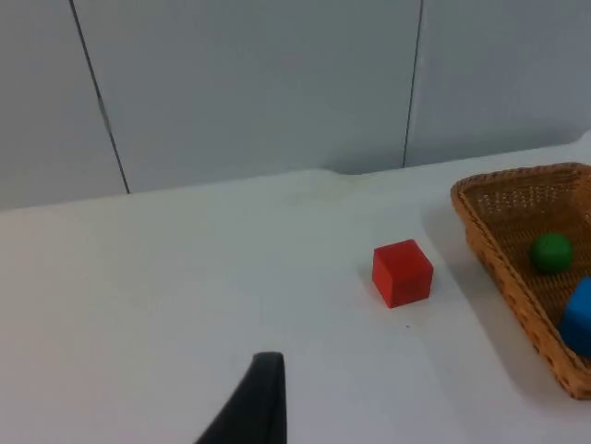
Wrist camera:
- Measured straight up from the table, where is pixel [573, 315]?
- Approximately 6.0 cm.
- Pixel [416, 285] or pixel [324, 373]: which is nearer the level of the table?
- Pixel [324, 373].
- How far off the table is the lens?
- Approximately 46.1 cm.
